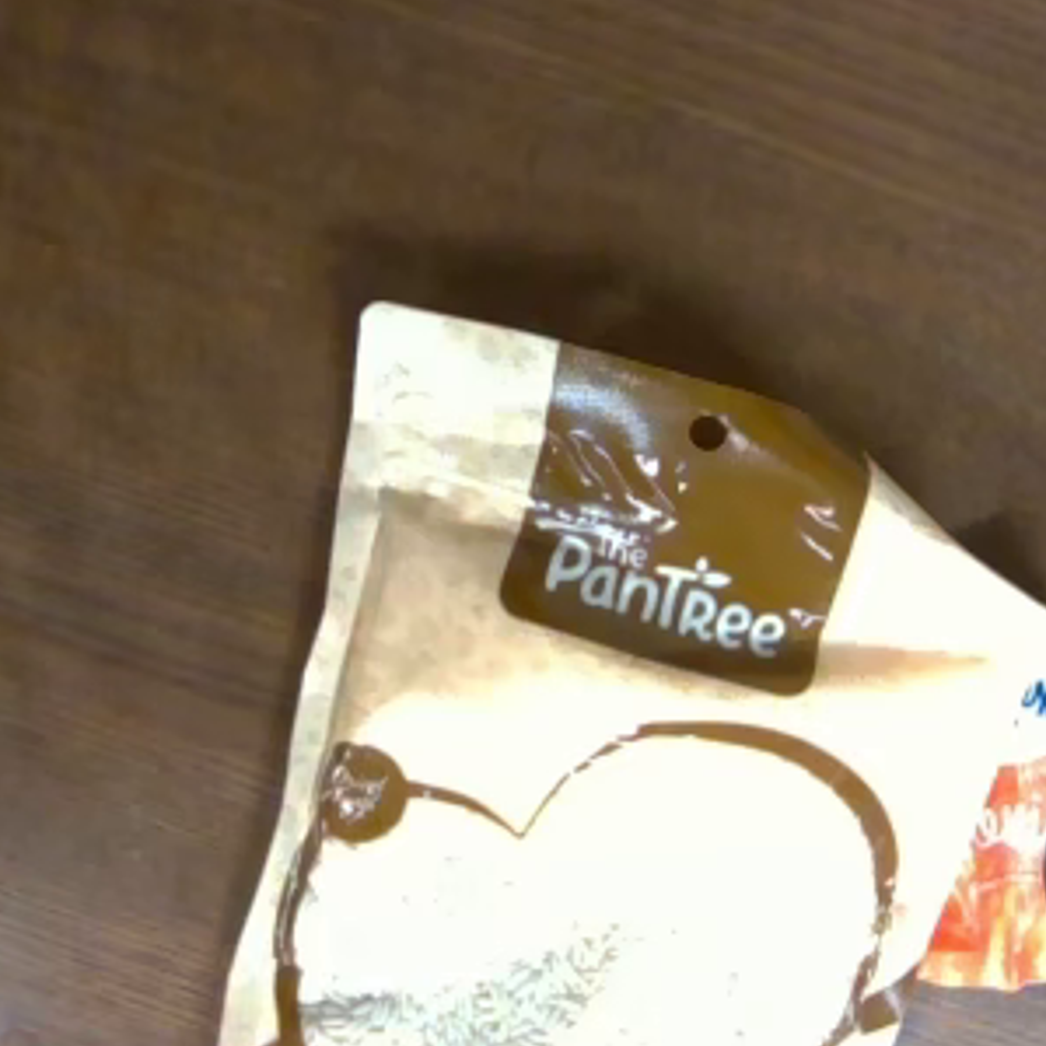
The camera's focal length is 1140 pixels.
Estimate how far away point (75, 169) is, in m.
0.277
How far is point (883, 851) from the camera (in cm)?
24.3
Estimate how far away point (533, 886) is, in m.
0.256
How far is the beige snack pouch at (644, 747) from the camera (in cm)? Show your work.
Real span ≈ 15.1 cm
Edge pixels: (304, 679), (976, 814)
Apparent span = √((976 − 304)² + (814 − 679)²) = 685 px
Distance = focal length × real span / apparent span = 1140 × 15.1 / 685 = 25.1 cm
